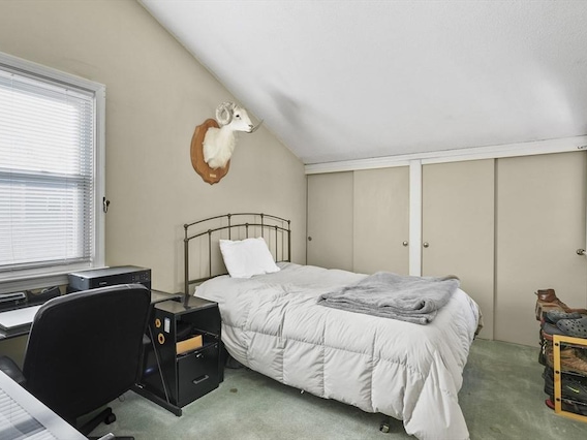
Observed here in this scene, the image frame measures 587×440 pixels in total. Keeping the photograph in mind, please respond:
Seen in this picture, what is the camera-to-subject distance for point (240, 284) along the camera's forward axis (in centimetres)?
293

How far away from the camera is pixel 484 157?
366cm

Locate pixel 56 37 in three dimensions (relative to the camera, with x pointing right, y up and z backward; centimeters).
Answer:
(-157, 121, -225)

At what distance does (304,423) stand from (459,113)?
2883 millimetres

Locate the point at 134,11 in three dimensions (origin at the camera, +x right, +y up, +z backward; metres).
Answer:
(-1.28, 1.67, -2.74)

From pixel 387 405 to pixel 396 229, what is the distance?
8.42 feet

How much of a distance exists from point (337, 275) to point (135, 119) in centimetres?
229

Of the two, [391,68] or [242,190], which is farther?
[242,190]

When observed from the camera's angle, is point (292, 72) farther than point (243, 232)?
No

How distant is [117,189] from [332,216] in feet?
9.31

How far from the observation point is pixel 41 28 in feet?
7.15

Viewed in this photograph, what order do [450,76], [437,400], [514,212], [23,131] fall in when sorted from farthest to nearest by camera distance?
[514,212]
[450,76]
[23,131]
[437,400]

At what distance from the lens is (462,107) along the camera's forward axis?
314 centimetres

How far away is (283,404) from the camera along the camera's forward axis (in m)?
2.32

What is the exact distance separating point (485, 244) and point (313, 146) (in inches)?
87.4

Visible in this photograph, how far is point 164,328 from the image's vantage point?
2.25m

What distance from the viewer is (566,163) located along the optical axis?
334 cm

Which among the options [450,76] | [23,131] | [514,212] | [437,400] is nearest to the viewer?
[437,400]

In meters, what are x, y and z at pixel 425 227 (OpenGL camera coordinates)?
(1.51, -0.09, -4.01)

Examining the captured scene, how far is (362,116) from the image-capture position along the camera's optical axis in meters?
3.58

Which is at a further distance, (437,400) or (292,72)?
(292,72)

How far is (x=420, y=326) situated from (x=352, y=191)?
108 inches

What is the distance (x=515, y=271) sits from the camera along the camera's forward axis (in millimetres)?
3550
